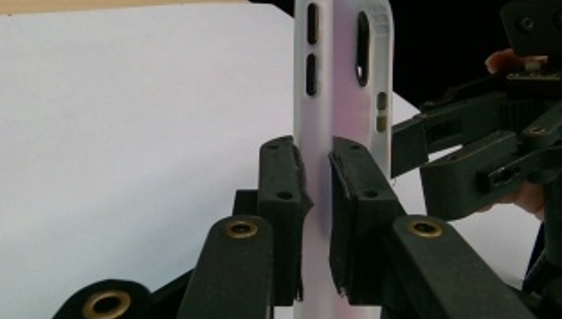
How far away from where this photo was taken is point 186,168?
30.6 cm

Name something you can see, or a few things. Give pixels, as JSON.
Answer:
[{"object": "case", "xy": [335, 54]}]

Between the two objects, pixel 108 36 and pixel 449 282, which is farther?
pixel 108 36

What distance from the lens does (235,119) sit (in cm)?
37.6

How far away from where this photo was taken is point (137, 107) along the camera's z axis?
0.34 meters

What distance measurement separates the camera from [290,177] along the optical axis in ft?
0.30

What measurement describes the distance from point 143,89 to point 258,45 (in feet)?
0.65

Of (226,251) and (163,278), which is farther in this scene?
(163,278)

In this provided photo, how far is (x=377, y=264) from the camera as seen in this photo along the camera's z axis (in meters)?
0.08

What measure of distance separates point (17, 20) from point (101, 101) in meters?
0.13

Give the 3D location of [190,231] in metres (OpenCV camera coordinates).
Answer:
(-0.062, 0.049, 0.264)

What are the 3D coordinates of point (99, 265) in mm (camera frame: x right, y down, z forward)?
(-105, 62, 223)

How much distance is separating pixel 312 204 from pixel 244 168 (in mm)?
229

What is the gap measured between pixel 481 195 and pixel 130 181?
22.3 centimetres

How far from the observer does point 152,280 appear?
0.752 ft

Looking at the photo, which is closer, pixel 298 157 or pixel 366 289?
pixel 366 289

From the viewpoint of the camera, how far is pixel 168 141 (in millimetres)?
321

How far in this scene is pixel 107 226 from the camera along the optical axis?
0.799 feet
